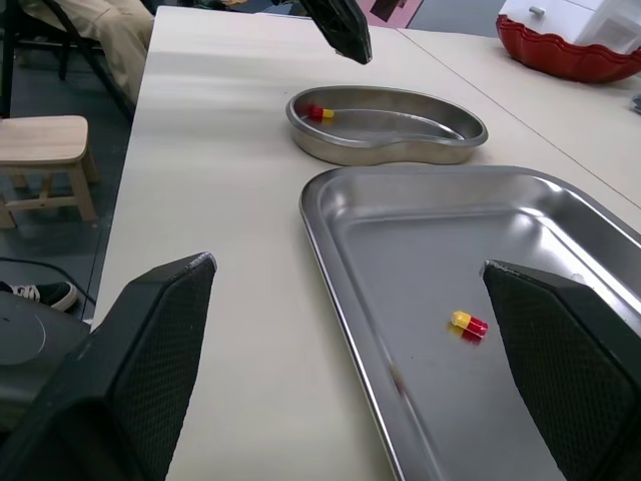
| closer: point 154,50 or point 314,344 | point 314,344 |
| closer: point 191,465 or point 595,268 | point 191,465 |
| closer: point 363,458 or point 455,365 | point 363,458 |
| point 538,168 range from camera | 14.0 in |
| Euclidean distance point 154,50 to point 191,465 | 18.8 in |
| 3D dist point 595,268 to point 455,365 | 5.7 in |
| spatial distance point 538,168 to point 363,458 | 12.6 in |
